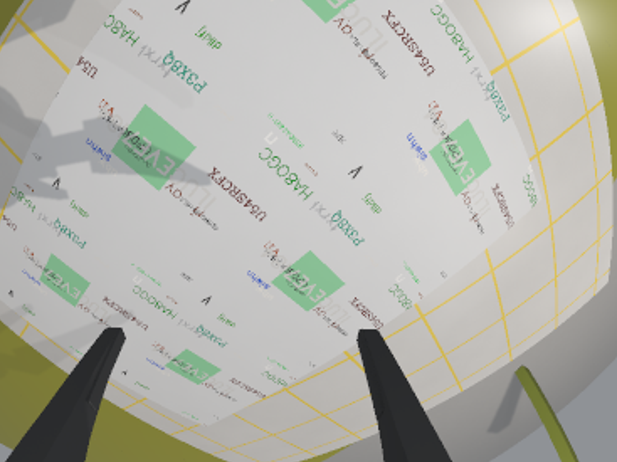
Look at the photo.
<question>If you measured straight from the spot at 528,180 to the spot at 42,246 with a ruler, what would you get, in centimeters?</question>
<answer>26.9 cm</answer>
<question>Distance from camera: which is greater, the spot at 611,205 or the spot at 22,121?</question>
<answer>the spot at 611,205</answer>
<question>Estimate how far from the lens the spot at 528,180 is. Report lengths in centimeters.</question>
<answer>14.8 cm</answer>
<question>I'd like to know the distance between the spot at 597,175 and the spot at 516,269. Report lengths in centimeters.</question>
<answer>9.2 cm</answer>
<question>how far away is the spot at 253,397 from the camera in this shot
Report lengths in centimeters.</question>
<answer>20.3 cm</answer>
